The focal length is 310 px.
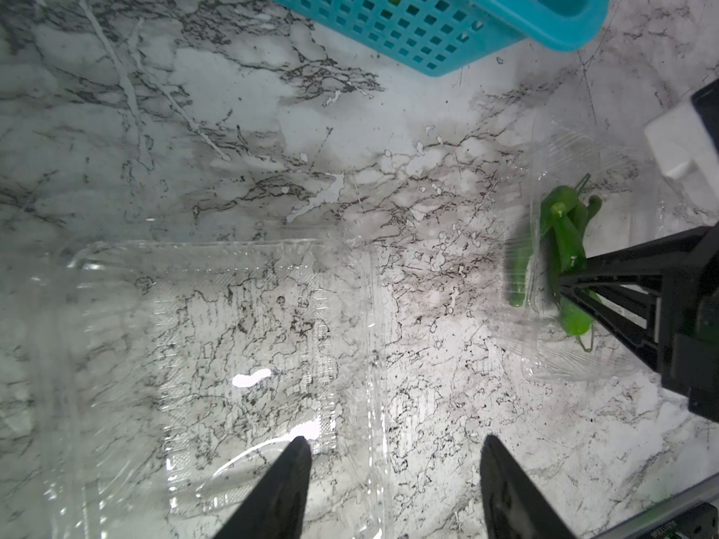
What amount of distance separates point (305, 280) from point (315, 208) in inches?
1.72

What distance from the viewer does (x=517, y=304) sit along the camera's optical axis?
0.820 feet

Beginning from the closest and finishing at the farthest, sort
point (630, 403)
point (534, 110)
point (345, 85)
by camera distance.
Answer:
point (345, 85) < point (534, 110) < point (630, 403)

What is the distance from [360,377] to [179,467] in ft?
0.372

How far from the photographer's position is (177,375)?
18.4cm

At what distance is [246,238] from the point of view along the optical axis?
19.2cm

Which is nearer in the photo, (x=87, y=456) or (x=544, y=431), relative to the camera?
(x=87, y=456)

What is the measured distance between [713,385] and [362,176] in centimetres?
21.5

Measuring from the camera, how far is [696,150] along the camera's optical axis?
0.120 metres

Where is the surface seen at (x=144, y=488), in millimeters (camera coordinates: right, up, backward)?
(-118, -113, -180)

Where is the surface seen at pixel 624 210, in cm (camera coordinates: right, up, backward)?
(26.8, 5.6, -28.8)

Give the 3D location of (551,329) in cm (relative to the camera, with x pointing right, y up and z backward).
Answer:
(17.3, -5.0, -26.1)

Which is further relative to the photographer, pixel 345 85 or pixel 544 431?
pixel 544 431

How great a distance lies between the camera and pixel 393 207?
0.218m

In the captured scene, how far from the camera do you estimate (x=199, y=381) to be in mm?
187

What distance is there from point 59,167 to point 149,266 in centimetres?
5.8

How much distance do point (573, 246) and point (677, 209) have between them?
216 millimetres

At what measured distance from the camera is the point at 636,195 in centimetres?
29.3

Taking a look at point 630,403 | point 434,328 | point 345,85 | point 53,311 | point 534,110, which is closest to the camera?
point 53,311

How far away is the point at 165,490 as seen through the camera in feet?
0.600

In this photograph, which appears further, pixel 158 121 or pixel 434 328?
pixel 434 328

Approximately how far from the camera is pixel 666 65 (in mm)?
303

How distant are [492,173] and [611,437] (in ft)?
0.911
